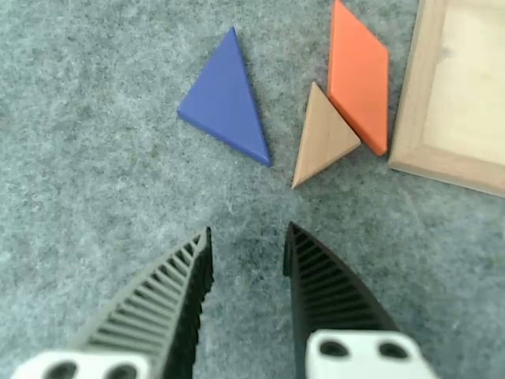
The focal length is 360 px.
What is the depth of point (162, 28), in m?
0.171
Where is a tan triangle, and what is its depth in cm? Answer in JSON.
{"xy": [328, 138], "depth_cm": 15.1}
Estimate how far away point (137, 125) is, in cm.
16.1
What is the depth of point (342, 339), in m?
0.074
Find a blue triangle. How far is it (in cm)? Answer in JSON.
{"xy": [218, 106], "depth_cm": 15.5}
